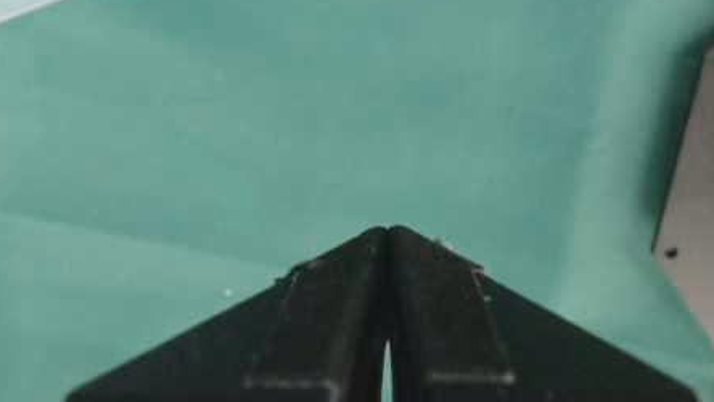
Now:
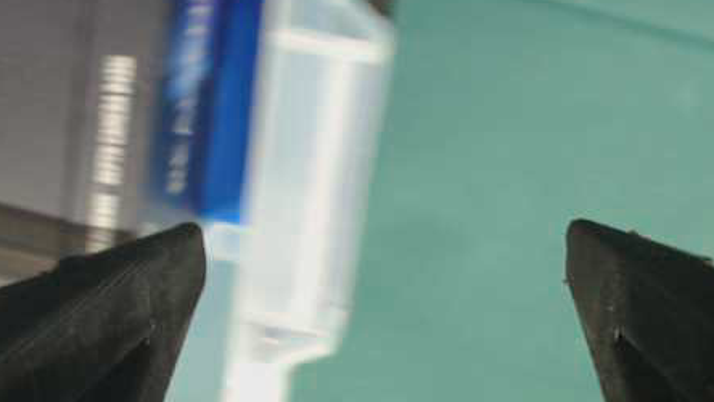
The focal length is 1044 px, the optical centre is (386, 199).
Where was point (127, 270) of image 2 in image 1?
on the gripper
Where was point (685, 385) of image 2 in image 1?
on the gripper
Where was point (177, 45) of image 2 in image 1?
out of view
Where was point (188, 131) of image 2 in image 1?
out of view
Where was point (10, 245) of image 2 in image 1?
out of view
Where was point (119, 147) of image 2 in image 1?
out of view
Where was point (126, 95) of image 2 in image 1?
out of view
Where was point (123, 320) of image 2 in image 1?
on the gripper
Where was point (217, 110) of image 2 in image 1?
out of view
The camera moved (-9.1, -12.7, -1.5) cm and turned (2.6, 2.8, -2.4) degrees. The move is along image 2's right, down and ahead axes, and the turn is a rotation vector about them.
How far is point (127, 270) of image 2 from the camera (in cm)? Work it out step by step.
Same point in image 1: it moves with the camera, so can't triangulate
Depth by eye ≈ 13.0 cm
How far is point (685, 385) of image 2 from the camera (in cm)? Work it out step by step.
Same point in image 1: it moves with the camera, so can't triangulate
Depth by eye ≈ 12.0 cm
